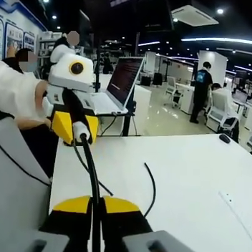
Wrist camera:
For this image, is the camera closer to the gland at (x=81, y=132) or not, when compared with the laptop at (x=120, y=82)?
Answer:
Yes.
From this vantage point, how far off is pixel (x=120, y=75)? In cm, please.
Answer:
76.7 cm.
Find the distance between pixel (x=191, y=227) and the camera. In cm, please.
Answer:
32.3 cm.
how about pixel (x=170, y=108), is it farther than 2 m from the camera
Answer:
Yes.
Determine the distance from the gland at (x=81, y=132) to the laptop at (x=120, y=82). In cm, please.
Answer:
59.8 cm.
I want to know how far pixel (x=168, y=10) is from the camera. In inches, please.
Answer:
15.3 in.
